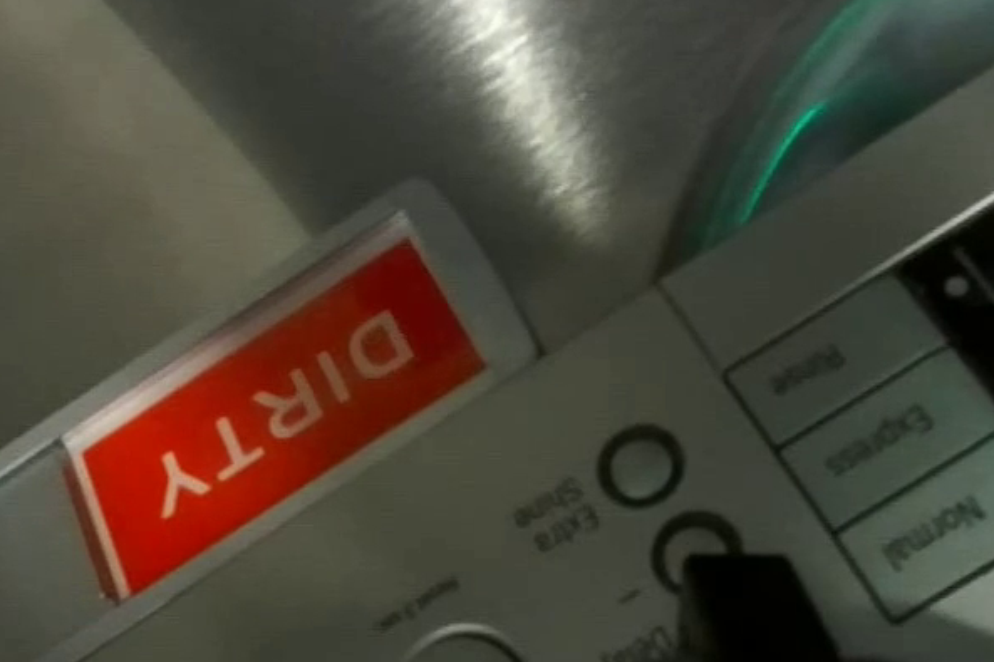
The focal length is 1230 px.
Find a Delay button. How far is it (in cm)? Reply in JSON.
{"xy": [686, 535], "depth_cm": 18.1}
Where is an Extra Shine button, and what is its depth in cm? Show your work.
Pixel: (641, 465)
Edges: (597, 466), (683, 466)
Size in the image = 683 - 597 = 86 px
Real size ~ 1.3 cm
Distance = focal length * real size / size in the image = 1230 * 1.3 / 86 = 18.6 cm
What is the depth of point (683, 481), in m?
0.183
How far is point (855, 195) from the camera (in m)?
0.189
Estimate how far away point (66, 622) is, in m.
0.217
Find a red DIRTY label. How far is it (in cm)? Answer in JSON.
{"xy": [274, 419], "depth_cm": 22.1}
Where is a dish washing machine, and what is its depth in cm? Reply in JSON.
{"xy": [610, 369], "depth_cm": 19.2}
